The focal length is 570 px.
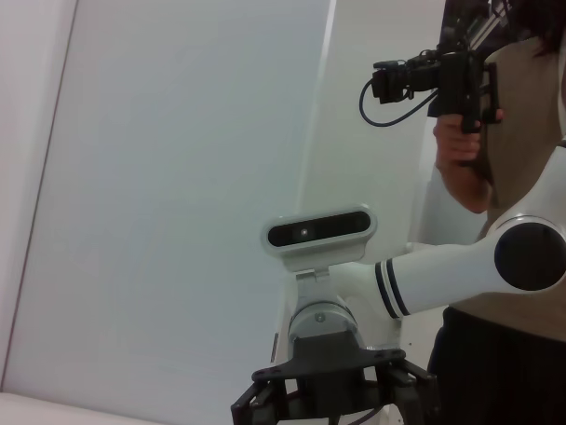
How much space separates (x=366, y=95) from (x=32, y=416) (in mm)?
671

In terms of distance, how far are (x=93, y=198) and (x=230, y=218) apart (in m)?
0.22

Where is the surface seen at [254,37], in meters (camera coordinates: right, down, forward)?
(-0.043, -0.266, 0.866)

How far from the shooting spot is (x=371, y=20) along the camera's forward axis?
35.42 inches

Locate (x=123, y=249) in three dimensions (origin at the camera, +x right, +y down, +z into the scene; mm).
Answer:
(-244, 56, 864)

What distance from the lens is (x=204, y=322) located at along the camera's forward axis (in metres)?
0.85

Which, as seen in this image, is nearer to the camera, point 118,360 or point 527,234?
point 527,234

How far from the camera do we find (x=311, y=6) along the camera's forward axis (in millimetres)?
860

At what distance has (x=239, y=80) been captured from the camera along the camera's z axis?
86.5 cm

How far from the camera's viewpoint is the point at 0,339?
835 mm

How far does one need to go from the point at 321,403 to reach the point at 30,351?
2.000 ft

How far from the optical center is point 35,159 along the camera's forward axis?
85.7 cm

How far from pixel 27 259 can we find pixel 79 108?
0.810 ft

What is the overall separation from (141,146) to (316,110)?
0.902 ft

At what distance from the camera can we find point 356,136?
0.90m

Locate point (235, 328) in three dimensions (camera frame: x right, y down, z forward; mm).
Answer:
(-70, 172, 842)

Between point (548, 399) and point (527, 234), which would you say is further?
point (548, 399)

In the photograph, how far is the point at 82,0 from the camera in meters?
0.89

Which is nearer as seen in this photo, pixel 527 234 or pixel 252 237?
pixel 527 234

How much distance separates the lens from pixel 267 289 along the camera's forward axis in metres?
0.84

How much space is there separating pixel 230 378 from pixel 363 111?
457 millimetres
